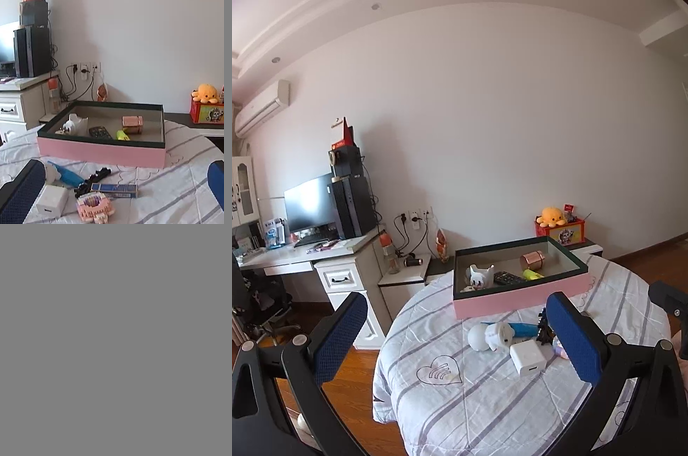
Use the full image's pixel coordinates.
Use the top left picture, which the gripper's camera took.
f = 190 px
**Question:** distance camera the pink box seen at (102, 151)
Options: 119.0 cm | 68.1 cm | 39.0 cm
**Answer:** 39.0 cm

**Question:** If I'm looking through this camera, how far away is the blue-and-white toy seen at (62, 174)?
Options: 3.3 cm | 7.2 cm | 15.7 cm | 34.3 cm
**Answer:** 34.3 cm

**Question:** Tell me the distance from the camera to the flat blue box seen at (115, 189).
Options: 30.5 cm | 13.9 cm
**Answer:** 30.5 cm

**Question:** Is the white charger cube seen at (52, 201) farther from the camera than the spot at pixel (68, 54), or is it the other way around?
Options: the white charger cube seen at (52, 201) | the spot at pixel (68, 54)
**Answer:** the spot at pixel (68, 54)

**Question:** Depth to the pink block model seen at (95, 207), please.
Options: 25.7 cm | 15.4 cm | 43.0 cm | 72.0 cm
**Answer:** 25.7 cm

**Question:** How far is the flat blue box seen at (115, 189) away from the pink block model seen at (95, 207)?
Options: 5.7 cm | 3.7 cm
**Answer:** 5.7 cm

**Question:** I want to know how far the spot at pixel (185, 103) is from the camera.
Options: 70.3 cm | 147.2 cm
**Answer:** 147.2 cm

